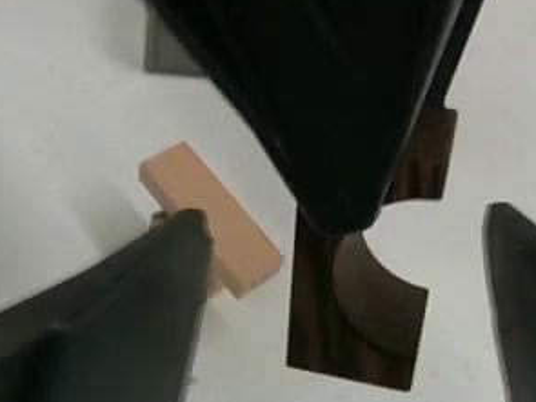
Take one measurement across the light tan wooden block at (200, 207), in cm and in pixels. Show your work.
Actual span ≈ 7.6 cm
Edges: (157, 155), (262, 283)
Span in the image = sqrt((262 - 157)^2 + (283 - 155)^2) = 166 px
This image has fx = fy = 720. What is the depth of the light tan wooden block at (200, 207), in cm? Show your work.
Depth = focal length * actual span / span in the image = 720 * 7.6 / 166 = 33.0 cm
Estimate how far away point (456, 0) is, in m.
0.11
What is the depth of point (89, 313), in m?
0.09
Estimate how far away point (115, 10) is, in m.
0.47
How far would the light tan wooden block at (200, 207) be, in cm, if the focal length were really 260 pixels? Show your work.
Depth = focal length * actual span / span in the image = 260 * 7.6 / 166 = 11.9 cm
